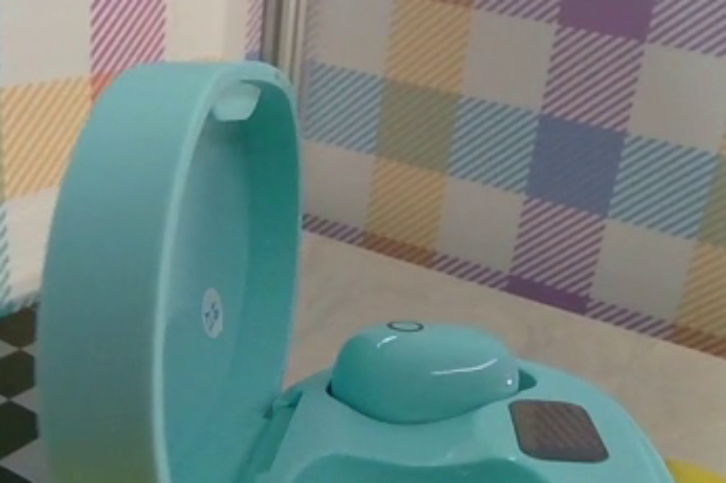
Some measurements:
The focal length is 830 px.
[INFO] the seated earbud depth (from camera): 0.086m
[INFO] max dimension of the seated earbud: 0.020m
